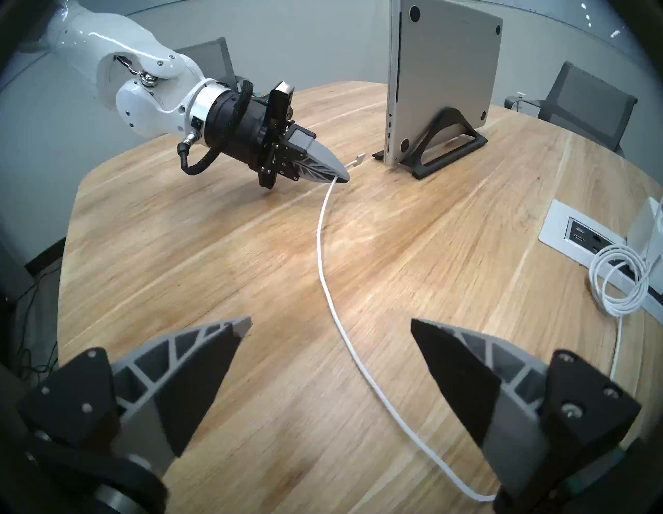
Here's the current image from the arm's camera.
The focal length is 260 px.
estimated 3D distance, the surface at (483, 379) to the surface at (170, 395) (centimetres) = 8.7
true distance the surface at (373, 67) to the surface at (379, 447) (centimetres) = 266.8
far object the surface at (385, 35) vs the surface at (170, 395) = surface at (385, 35)
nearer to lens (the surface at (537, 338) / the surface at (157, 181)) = surface at (537, 338)
